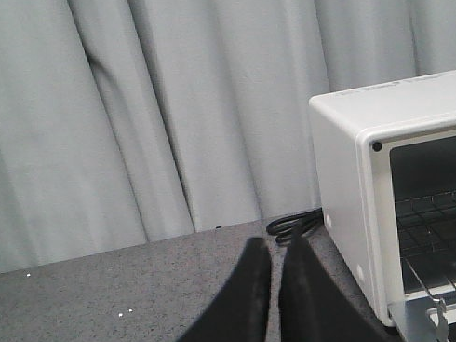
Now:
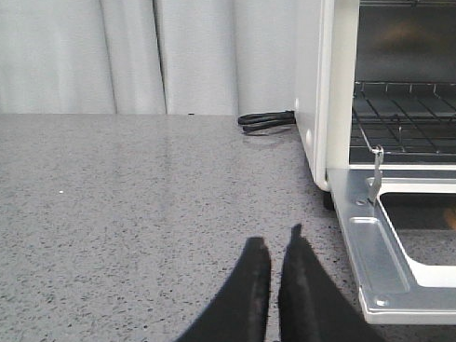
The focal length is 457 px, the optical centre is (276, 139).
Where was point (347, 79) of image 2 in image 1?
[391, 228]
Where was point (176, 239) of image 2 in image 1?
out of view
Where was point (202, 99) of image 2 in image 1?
[225, 211]
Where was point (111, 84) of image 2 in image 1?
[138, 215]
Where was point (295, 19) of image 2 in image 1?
[297, 122]
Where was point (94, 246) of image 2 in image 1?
out of view
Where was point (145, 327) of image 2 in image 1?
out of view
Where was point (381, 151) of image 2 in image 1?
[440, 298]
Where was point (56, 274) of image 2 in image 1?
out of view
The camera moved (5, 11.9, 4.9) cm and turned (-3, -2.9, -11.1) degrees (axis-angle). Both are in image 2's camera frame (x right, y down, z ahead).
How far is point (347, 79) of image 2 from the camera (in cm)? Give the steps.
Match in image 1: (391, 228)
Lens distortion: small
Corrected for the turn = (391, 228) rotated by (3, 2.9, 11.1) degrees = (397, 227)
Parallax in y = 227 - 79 = 148 px
Pixels from centre = 227 - 139 = 88 px
Depth = (focal length * move down - pixels from centre * move ahead) / parallax = (457 * 11.9 - 88 * 4.9) / 148 = (5438.3 - 431.2) / 148 = 5007.1 / 148 = 33.8 cm
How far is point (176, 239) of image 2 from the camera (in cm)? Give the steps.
Match in image 1: out of view, so can't triangulate
Depth by eye ~ 34.0 cm
